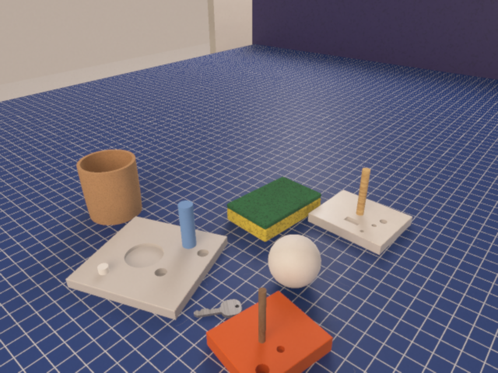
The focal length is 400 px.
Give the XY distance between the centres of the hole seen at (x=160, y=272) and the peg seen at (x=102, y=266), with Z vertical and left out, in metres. about 0.059 meters
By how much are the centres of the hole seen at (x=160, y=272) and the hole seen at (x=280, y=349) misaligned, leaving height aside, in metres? about 0.153 meters
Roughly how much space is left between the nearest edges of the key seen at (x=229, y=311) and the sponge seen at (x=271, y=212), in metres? about 0.100 meters
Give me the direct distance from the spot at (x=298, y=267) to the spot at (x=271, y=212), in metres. about 0.119 meters
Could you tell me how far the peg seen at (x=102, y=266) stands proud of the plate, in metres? about 0.007 meters
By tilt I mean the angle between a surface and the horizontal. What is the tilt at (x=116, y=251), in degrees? about 0 deg
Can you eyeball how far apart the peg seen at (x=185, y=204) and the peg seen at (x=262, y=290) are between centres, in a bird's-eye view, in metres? about 0.157 meters
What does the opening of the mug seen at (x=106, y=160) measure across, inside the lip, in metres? about 0.062 meters
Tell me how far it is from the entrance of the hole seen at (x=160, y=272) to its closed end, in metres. about 0.007 meters
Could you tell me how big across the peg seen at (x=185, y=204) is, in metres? about 0.016 meters
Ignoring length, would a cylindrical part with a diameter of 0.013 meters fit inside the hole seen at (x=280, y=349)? nope
